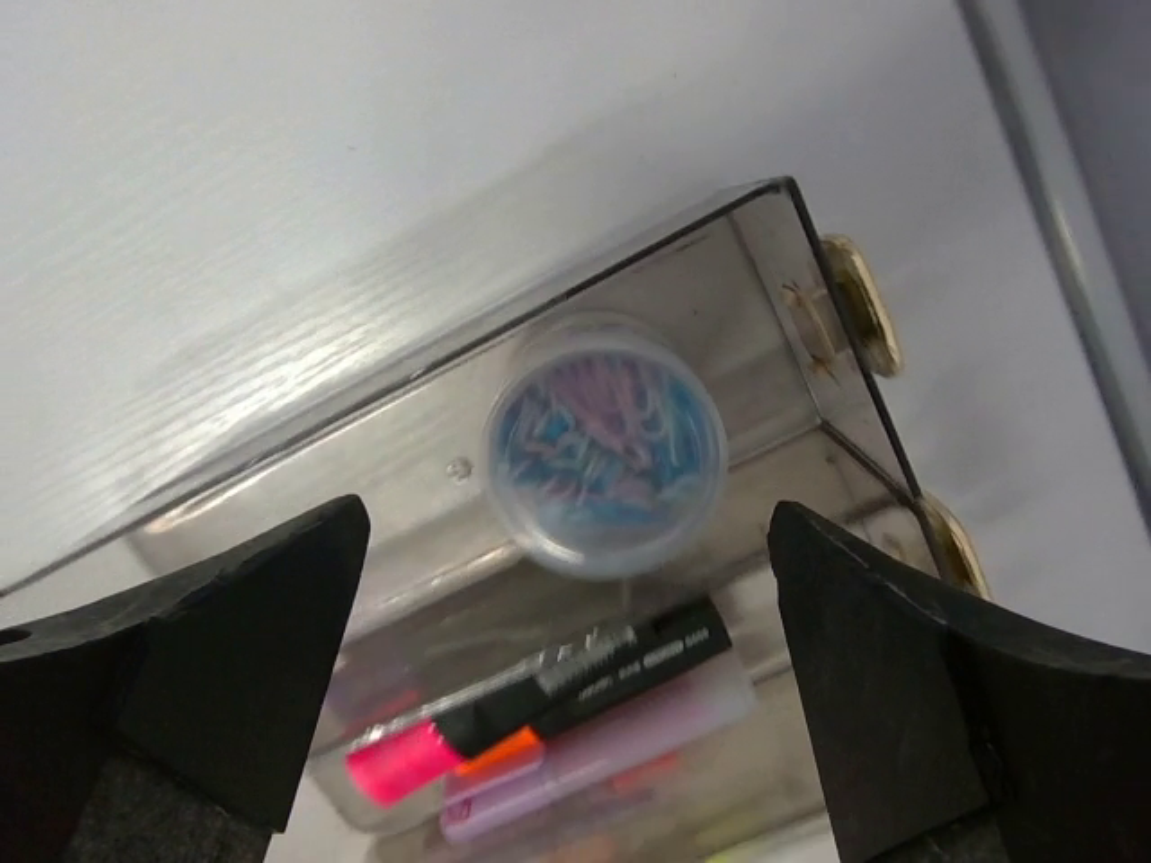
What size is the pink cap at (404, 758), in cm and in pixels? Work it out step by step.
Actual size ≈ 3.1 cm
Edge pixels: (358, 787), (441, 737)
Size in the image = √((441 − 358)² + (787 − 737)²) = 97 px
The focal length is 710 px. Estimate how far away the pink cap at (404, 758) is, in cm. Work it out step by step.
Depth = focal length × actual size ÷ size in the image = 710 × 3.1 ÷ 97 = 22.7 cm
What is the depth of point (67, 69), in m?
0.187
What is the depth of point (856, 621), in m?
0.100
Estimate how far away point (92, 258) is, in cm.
20.2
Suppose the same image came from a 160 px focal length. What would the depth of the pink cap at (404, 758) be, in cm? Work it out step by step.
Depth = focal length × actual size ÷ size in the image = 160 × 3.1 ÷ 97 = 5.1 cm
